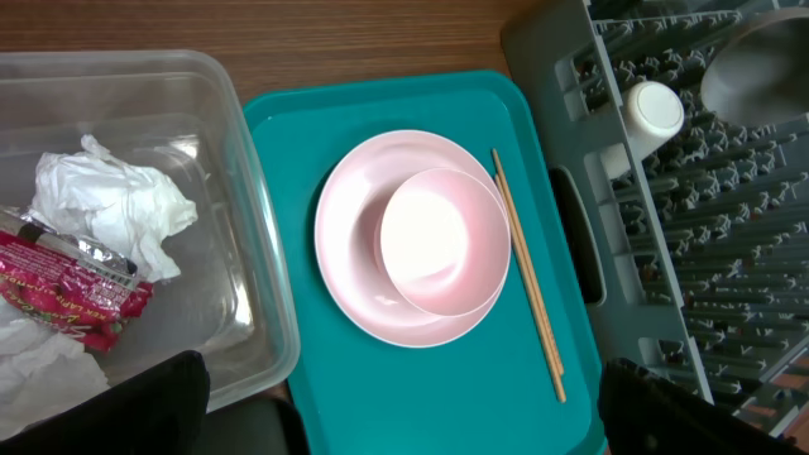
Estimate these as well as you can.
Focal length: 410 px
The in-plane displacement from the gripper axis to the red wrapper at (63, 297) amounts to 189 millimeters to the left and 62 millimeters down.
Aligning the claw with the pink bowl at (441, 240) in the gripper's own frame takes 33 millimeters to the right and 103 millimeters down.
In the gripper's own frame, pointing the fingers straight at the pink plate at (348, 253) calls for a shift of 47 millimeters to the left and 95 millimeters down.
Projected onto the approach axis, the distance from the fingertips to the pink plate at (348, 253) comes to 224 millimeters.
